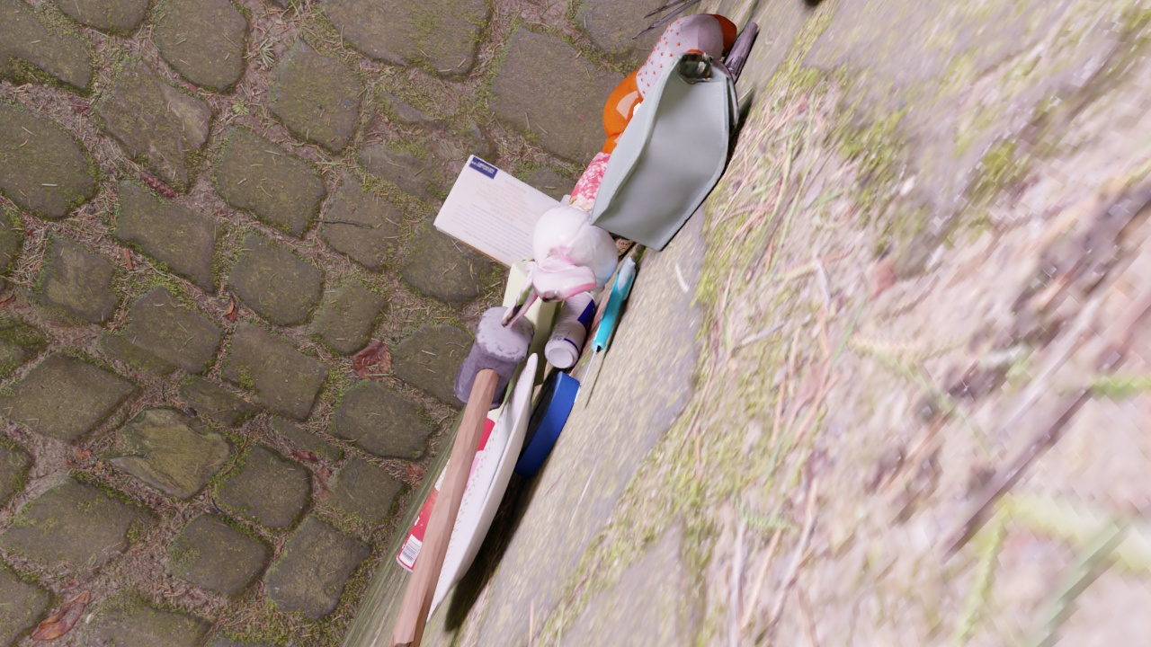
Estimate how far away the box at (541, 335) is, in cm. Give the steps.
Edges: (514, 262), (508, 397)
True span across the line of sight: about 14.2 cm
Apparent span = sqrt((514 - 508)^2 + (397 - 262)^2) = 135 px
Focal length: about 830 px
Depth = focal length * true span / apparent span = 830 * 14.2 / 135 = 87.3 cm
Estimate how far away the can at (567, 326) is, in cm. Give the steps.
Edges: (585, 292), (555, 368)
True span across the line of sight: about 8.0 cm
Apparent span = sqrt((585 - 555)^2 + (368 - 292)^2) = 82 px
Depth = focal length * true span / apparent span = 830 * 8.0 / 82 = 81.0 cm
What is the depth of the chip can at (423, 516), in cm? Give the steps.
Edges: (496, 415), (400, 566)
True span across the line of sight: about 22.2 cm
Apparent span = sqrt((496 - 400)^2 + (566 - 415)^2) = 179 px
Depth = focal length * true span / apparent span = 830 * 22.2 / 179 = 102.9 cm
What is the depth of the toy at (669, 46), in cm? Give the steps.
Edges: (604, 129), (731, 21)
True span across the line of sight: about 17.9 cm
Apparent span = sqrt((731 - 604)^2 + (129 - 21)^2) = 167 px
Depth = focal length * true span / apparent span = 830 * 17.9 / 167 = 89.0 cm
